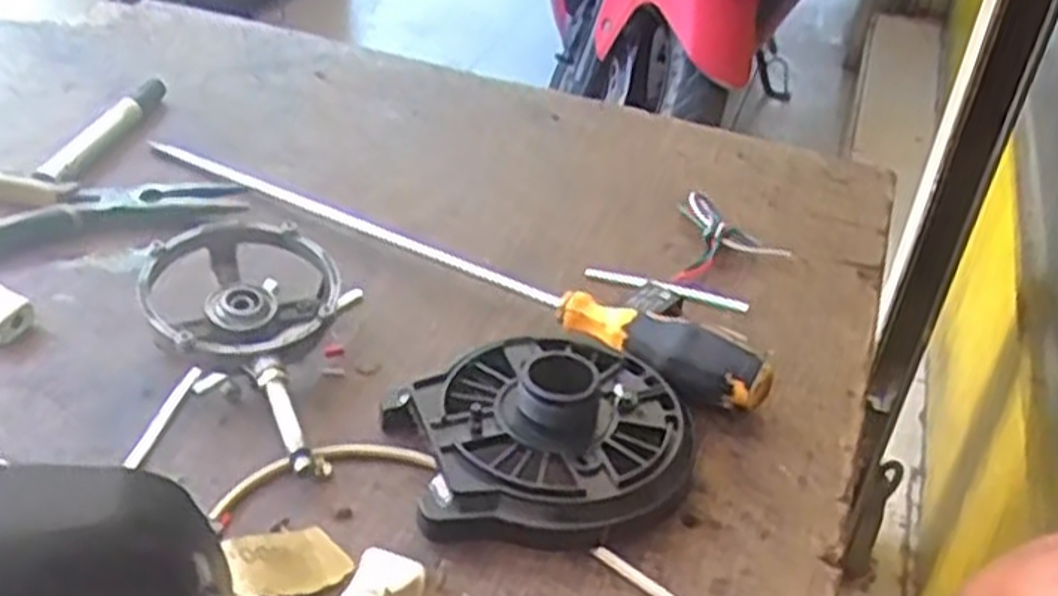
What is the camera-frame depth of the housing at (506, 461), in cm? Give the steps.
Edge pixels: (381, 429), (694, 429)
Physical size across the view ≈ 13.4 cm
Apparent size = 694 - 381 = 313 px
Focal length ≈ 1030 px
Distance = focal length × physical size / apparent size = 1030 × 13.4 / 313 = 44.1 cm
